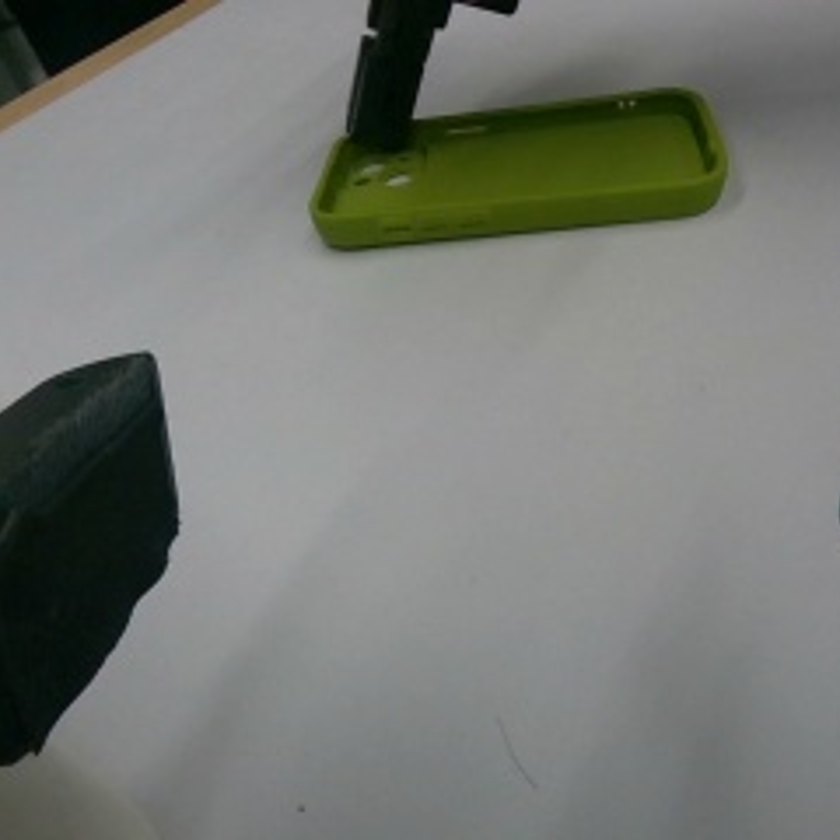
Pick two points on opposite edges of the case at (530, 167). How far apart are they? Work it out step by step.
Physical size: about 15.5 cm
Edge pixels: (318, 189), (725, 148)
Size in pixels = sqrt((725 - 318)^2 + (189 - 148)^2) = 409 px
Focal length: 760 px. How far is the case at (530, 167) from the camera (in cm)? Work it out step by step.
Distance from the camera = focal length * physical size / size in pixels = 760 * 15.5 / 409 = 28.8 cm
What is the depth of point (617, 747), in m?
0.15
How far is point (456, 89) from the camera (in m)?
0.38
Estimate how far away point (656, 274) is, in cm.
25.2
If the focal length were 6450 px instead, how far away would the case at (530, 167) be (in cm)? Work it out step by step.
Distance from the camera = focal length * physical size / size in pixels = 6450 * 15.5 / 409 = 244.4 cm
